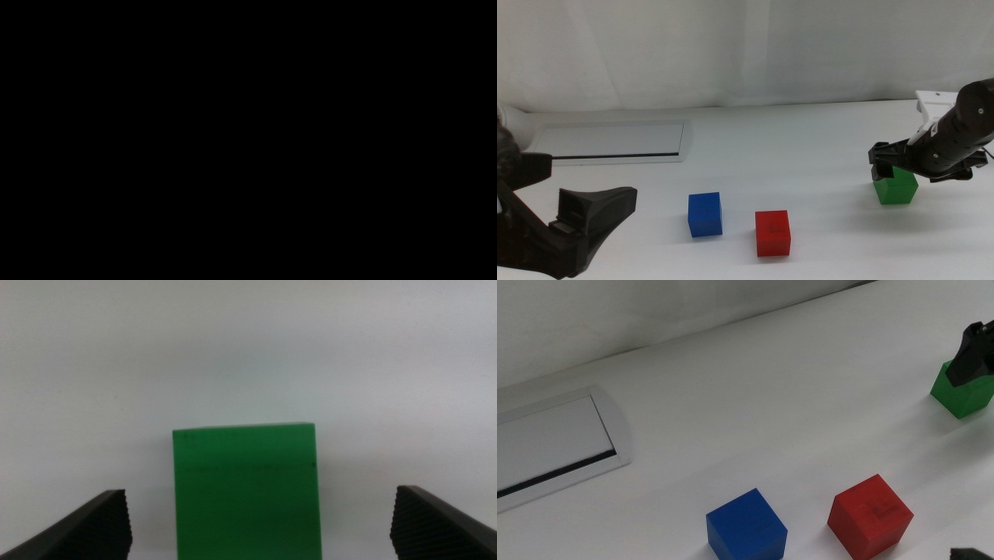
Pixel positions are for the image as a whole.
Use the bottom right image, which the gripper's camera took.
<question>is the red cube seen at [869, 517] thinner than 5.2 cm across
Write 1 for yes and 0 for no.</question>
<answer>0</answer>
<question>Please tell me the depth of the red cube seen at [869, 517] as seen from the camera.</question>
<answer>36.9 cm</answer>
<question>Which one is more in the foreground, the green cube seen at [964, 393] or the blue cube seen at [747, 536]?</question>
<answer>The blue cube</answer>
